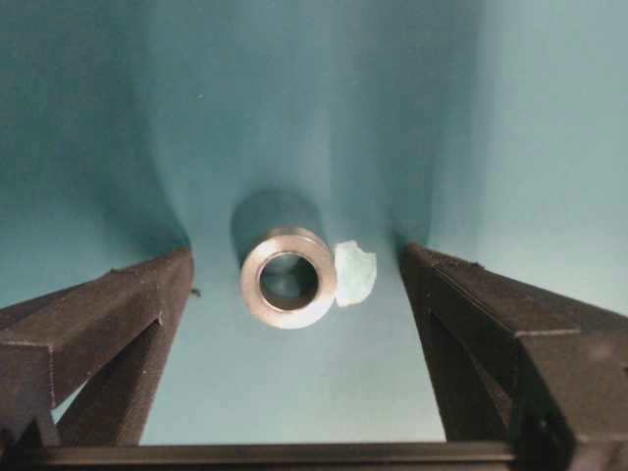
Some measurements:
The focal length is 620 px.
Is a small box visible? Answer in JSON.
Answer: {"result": false}
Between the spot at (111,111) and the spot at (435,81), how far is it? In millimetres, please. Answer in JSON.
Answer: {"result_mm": 83}
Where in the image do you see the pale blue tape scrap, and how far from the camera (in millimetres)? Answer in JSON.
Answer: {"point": [355, 274], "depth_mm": 170}
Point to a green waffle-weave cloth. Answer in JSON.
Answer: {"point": null}
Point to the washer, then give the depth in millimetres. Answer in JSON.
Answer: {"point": [287, 278], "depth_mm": 169}
